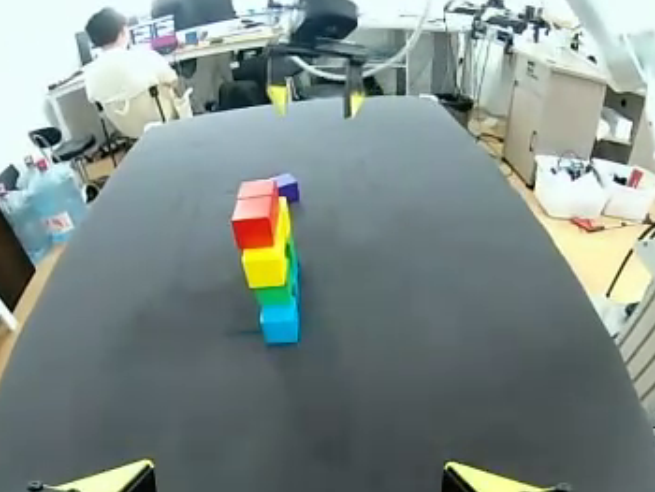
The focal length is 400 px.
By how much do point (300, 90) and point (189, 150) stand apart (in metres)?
1.929

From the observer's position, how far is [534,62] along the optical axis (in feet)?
5.720

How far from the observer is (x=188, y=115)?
226.0 centimetres

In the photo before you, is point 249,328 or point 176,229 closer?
point 249,328

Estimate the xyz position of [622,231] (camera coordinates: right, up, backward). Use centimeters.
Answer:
(168.4, 18.4, -180.6)

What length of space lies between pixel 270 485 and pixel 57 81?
3.259m

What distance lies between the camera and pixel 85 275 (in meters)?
0.451

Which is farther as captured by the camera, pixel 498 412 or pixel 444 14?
pixel 444 14

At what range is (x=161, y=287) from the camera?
0.424m

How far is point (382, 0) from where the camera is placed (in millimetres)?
2511

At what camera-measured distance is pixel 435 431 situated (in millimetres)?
280

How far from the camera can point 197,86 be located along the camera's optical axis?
2771mm

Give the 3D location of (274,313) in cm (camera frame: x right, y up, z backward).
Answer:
(-4.7, -5.9, -34.0)

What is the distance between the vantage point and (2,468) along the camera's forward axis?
0.240 m

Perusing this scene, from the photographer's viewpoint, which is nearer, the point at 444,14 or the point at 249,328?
the point at 249,328

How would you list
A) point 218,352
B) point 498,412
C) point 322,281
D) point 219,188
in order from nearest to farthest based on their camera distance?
point 498,412, point 218,352, point 322,281, point 219,188

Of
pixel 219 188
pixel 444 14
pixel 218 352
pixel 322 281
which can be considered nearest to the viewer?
pixel 218 352

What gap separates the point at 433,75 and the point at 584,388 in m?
3.009

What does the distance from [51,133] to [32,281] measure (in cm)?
90.0

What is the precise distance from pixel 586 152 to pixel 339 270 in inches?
86.33

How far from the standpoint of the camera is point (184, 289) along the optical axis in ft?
1.379

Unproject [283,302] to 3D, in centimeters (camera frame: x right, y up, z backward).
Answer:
(-3.8, -4.9, -34.0)

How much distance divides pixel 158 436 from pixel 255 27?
2.822 m
